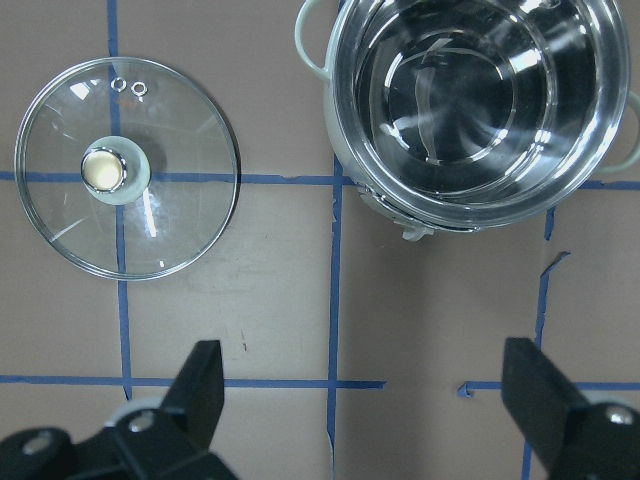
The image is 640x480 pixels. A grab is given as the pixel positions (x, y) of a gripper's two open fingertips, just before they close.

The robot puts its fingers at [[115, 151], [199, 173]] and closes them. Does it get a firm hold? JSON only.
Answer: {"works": false, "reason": "finger_hits_object"}

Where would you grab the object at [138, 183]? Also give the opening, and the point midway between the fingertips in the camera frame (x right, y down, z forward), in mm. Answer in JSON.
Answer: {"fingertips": [[80, 157], [151, 193]], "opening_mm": 78, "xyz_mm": [-212, -63, 468]}

